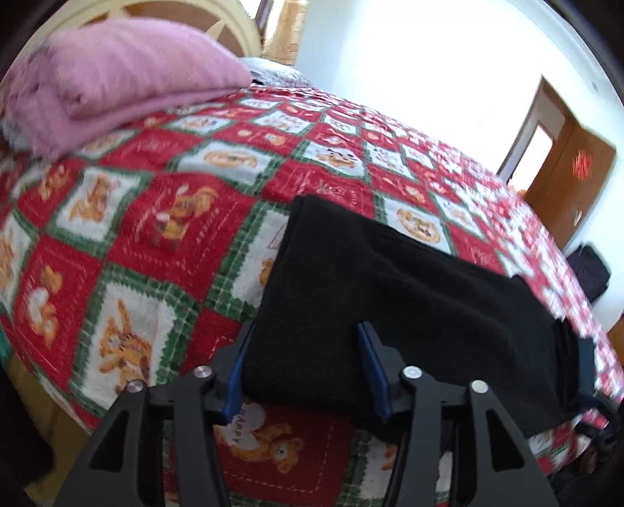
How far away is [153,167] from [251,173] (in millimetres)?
93

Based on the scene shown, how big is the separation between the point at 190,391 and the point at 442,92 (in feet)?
8.49

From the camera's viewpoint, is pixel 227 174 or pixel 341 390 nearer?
pixel 341 390

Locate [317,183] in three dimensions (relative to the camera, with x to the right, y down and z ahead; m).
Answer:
(0.012, -0.078, 0.214)

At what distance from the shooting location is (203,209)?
14.6 cm

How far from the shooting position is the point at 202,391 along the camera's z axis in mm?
66

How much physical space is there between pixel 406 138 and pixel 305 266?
652 mm

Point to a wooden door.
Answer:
(566, 175)

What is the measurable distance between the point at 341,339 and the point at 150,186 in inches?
6.97

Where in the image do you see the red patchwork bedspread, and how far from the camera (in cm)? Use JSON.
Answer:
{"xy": [156, 214], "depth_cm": 13.9}

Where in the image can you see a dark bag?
[589,273]

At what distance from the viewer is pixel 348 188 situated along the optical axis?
8.83 inches

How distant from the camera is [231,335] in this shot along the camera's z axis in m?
0.11

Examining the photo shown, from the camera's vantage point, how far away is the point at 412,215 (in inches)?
8.97

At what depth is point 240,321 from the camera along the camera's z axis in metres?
0.12

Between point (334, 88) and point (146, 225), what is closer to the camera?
point (146, 225)

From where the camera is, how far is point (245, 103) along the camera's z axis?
0.41 m

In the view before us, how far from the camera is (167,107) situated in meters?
0.29

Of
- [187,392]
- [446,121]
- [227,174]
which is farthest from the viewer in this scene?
[446,121]

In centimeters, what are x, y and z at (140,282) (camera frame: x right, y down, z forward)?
(-9.5, 1.0, 11.4)
